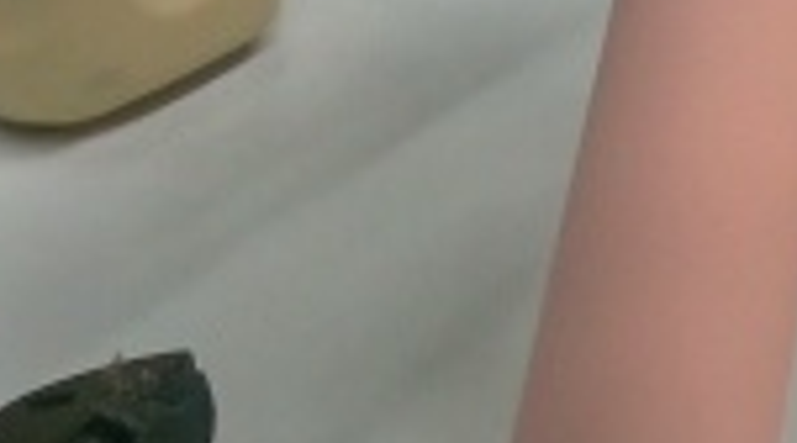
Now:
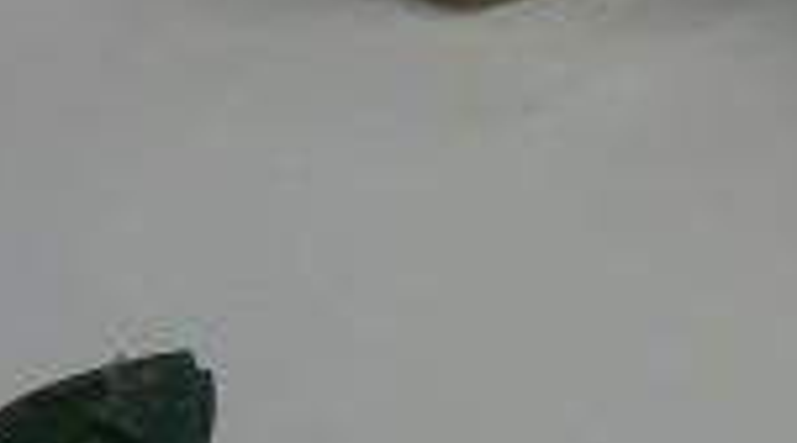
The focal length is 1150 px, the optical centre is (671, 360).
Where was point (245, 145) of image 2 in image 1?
out of view
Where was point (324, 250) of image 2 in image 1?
out of view
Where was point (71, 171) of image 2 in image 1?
out of view
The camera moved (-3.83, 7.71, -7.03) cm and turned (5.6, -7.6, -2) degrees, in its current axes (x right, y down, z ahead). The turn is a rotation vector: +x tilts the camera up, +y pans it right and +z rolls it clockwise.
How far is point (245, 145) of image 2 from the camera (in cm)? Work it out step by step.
Same point in image 1: out of view, so can't triangulate
Depth by eye ≈ 27.3 cm
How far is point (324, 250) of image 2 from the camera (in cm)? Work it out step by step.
Same point in image 1: out of view, so can't triangulate
Depth by eye ≈ 24.8 cm
